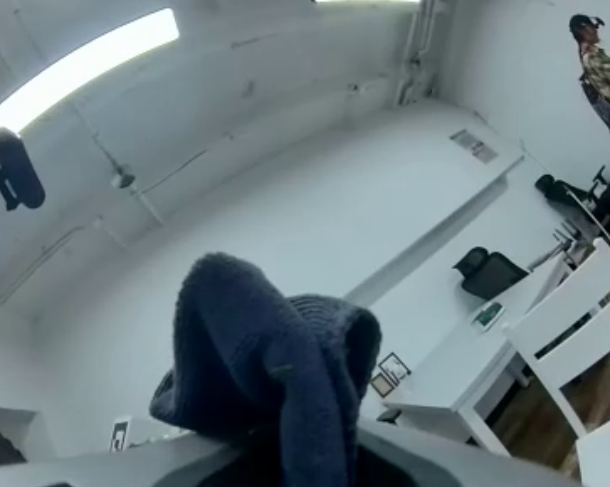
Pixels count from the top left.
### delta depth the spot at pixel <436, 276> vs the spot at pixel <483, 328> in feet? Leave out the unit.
3.0

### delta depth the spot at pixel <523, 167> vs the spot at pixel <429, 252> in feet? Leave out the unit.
1.8

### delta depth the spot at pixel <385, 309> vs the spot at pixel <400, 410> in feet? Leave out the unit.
2.5

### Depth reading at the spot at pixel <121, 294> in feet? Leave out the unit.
5.8

